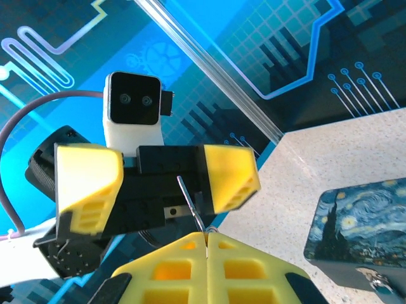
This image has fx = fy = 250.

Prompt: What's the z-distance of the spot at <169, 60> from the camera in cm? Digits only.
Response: 84.3

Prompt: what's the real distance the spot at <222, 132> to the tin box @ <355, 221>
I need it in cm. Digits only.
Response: 60.4

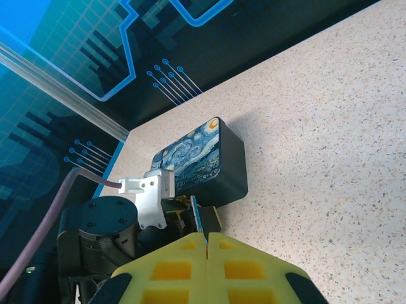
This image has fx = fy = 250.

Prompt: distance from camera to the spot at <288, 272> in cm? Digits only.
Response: 6.3

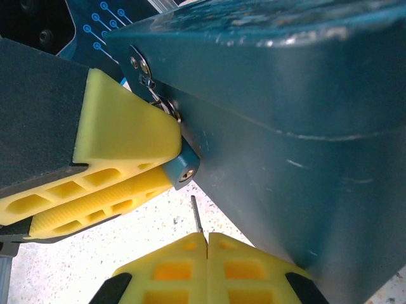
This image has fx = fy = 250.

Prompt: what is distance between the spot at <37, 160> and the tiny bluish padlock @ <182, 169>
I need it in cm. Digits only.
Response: 4.6

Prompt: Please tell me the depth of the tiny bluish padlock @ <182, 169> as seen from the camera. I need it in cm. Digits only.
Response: 9.3

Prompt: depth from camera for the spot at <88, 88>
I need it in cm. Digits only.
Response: 7.9

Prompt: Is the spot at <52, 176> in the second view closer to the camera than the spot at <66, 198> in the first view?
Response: No

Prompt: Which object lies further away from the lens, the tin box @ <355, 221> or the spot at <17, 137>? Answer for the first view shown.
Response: spot at <17, 137>

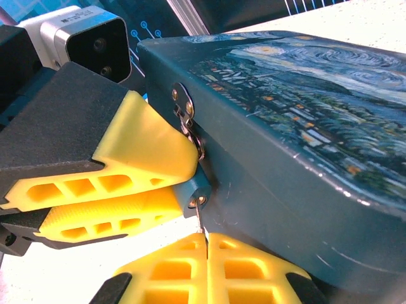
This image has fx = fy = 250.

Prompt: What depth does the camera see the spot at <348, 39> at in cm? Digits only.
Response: 30.9

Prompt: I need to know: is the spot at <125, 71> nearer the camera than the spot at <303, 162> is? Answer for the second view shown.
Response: No

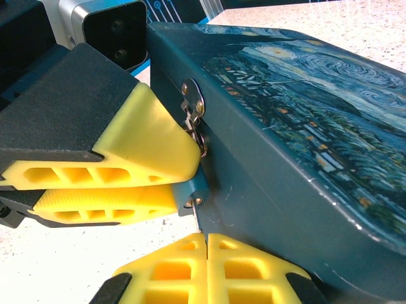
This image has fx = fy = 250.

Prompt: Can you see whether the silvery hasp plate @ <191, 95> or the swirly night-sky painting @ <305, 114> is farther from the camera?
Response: silvery hasp plate

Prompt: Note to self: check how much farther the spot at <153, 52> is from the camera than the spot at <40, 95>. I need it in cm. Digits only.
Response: 5.9

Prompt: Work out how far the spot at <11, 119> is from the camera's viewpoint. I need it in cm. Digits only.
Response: 7.5

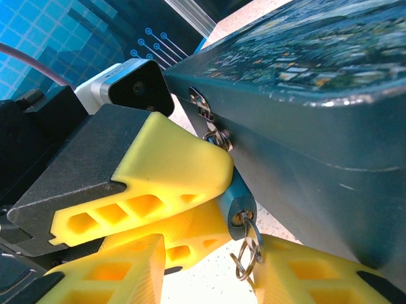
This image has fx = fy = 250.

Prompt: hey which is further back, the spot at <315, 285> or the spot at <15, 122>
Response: spot at <15, 122>

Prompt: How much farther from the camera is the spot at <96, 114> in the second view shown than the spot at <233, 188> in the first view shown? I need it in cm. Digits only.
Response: 74.6

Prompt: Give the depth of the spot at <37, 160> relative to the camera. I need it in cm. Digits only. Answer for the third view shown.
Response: 6.6

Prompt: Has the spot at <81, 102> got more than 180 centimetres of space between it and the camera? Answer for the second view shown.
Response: No

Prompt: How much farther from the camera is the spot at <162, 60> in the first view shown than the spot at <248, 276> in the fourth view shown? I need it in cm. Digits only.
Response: 76.0

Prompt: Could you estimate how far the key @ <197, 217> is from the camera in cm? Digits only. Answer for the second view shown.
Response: 32.2

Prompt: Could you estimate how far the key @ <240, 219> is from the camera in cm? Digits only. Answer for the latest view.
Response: 8.6

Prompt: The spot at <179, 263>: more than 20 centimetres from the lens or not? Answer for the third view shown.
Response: No

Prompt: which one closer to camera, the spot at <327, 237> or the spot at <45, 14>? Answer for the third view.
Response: spot at <327, 237>

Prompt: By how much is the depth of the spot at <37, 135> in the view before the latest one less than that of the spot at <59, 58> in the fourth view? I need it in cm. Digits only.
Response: 6.5

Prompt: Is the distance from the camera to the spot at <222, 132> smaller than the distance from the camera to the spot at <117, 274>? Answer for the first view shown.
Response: No

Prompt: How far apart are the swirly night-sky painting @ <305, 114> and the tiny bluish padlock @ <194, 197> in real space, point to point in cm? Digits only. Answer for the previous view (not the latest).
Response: 5.1

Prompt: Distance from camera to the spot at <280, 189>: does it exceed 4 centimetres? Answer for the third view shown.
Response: Yes

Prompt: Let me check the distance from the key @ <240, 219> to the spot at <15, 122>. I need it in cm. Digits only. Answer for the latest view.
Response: 9.5

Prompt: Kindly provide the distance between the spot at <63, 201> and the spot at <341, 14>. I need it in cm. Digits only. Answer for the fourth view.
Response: 43.4

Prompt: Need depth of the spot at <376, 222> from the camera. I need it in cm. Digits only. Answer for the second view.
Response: 25.3

